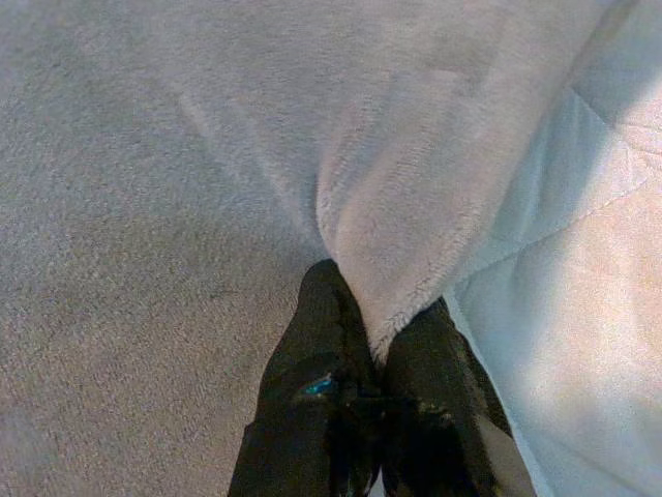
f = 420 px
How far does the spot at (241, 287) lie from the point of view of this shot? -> The depth of the spot at (241, 287) is 0.095 m.
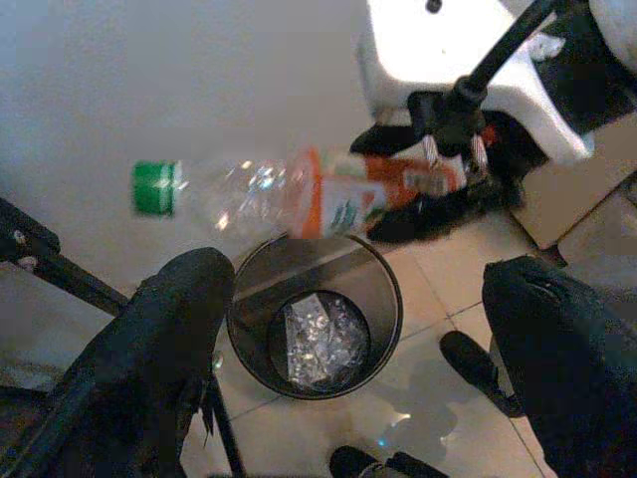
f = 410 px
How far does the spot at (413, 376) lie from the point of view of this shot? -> The depth of the spot at (413, 376) is 0.776 m.
